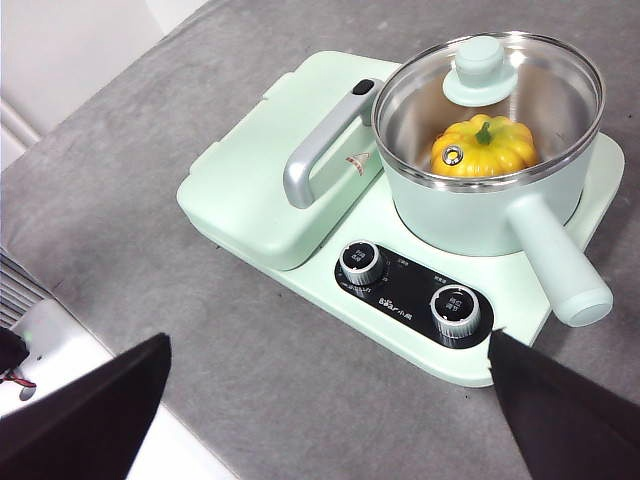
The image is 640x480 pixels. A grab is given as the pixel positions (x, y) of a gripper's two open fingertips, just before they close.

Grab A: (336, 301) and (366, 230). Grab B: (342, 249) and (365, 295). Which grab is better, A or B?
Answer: B

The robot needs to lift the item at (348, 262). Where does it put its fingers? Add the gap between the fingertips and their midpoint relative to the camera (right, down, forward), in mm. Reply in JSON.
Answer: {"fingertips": [[349, 232], [377, 306]], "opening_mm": 79, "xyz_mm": [29, 24, 374]}

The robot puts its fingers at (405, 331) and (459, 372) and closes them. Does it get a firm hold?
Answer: No

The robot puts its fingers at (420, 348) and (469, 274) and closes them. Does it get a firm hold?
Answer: No

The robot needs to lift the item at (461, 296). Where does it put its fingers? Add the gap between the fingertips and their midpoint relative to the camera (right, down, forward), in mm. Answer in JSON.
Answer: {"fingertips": [[417, 318], [495, 312]], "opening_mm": 55, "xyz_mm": [92, 56, 328]}

